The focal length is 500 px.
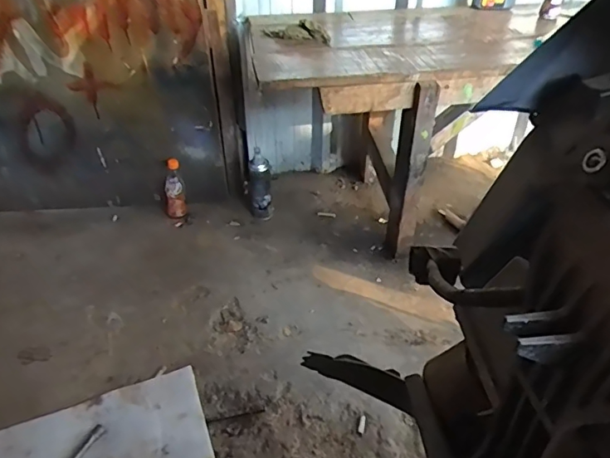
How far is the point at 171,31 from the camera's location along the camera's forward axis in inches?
51.87

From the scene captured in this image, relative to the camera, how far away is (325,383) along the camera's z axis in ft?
3.73

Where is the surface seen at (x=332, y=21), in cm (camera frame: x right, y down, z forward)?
(7.8, -59.4, 142.5)

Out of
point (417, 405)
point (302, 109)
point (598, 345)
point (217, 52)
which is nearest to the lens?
point (598, 345)

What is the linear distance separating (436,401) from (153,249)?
1318mm

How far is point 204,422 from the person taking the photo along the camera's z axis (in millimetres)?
1079

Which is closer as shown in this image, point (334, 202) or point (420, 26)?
point (420, 26)

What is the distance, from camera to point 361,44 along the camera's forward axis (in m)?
1.23

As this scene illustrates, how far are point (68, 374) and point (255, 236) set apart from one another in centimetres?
65.0

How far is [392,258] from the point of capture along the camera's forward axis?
148.1 cm

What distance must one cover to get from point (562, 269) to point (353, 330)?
111.1 centimetres

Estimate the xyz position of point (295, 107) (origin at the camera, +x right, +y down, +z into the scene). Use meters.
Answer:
(-0.032, -0.388, 1.588)

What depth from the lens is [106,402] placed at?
1.08 metres

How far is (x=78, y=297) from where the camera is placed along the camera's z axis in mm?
1445

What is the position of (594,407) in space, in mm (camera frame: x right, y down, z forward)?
(96, 59, 165)

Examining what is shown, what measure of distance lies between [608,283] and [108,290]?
4.729 feet

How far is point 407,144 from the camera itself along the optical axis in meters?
1.24

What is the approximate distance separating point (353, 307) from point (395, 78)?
59.6cm

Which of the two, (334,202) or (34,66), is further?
(334,202)

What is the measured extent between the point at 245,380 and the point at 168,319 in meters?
0.28

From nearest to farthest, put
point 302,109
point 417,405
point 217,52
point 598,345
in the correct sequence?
point 598,345, point 417,405, point 217,52, point 302,109

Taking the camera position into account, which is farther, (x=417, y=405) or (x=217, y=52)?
(x=217, y=52)

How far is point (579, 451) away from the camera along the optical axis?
19.7 cm
